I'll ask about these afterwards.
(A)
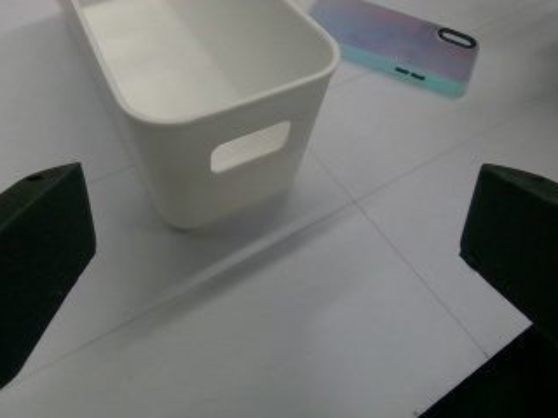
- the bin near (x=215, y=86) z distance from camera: 282 millimetres
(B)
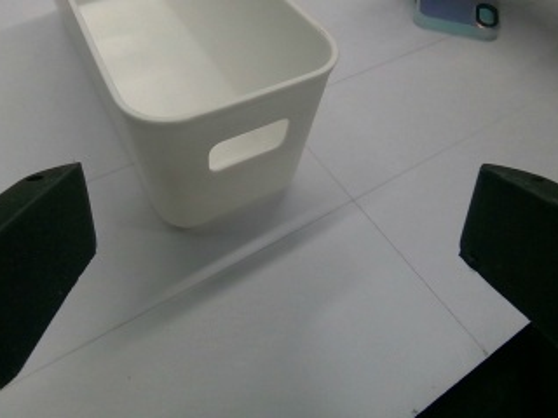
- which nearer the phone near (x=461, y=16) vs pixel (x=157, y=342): pixel (x=157, y=342)
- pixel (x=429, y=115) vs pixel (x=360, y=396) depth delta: 107 millimetres
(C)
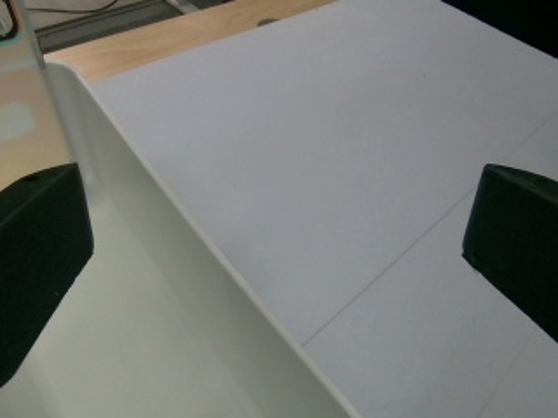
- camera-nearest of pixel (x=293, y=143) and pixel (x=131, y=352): pixel (x=131, y=352)
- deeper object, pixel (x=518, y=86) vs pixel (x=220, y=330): pixel (x=518, y=86)
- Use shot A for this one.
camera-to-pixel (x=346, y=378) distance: 185 millimetres
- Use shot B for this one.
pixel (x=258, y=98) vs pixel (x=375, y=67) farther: pixel (x=375, y=67)
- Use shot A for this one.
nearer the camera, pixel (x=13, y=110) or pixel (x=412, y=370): pixel (x=412, y=370)
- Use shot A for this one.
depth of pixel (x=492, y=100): 307 millimetres
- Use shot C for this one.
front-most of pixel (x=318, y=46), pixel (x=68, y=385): pixel (x=68, y=385)
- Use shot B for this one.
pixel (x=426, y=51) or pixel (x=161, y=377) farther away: pixel (x=426, y=51)
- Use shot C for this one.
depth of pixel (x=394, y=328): 248 millimetres
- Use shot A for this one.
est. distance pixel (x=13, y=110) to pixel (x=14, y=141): 31 millimetres
